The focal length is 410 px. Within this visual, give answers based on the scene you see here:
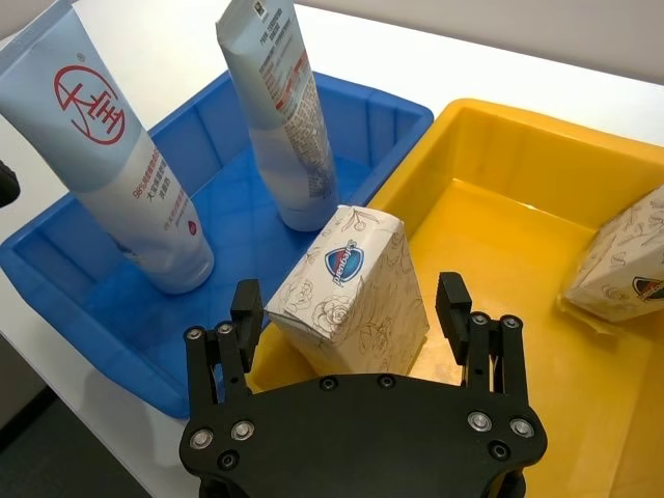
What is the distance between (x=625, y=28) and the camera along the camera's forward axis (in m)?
0.356

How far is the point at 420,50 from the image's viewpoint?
438 millimetres

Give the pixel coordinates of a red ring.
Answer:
(91, 103)

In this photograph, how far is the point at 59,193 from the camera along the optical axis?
37.5 cm

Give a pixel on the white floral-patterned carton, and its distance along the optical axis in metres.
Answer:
[353, 301], 0.144 metres

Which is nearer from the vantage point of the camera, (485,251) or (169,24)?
(485,251)

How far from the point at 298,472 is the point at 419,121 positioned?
221mm

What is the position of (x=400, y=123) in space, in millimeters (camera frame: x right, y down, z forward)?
(46, -85, 279)

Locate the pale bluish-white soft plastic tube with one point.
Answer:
(109, 157)

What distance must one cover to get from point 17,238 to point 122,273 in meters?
0.070

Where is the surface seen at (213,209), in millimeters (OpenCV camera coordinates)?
(-99, -32, 336)

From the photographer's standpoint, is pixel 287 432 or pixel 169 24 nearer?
pixel 287 432

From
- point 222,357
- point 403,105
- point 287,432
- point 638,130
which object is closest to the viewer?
point 287,432

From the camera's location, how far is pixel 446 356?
0.800 feet

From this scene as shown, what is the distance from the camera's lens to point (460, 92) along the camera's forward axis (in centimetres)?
38.5

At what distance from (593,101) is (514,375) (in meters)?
0.328

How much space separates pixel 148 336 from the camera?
27.6cm

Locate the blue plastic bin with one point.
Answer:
[62,281]

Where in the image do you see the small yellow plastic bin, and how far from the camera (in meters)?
[519,135], 0.256 meters

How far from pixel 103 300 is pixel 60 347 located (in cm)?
4.0

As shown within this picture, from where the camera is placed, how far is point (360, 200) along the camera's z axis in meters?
0.233

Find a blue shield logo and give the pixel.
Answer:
(347, 264)

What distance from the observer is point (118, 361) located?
19.2 cm
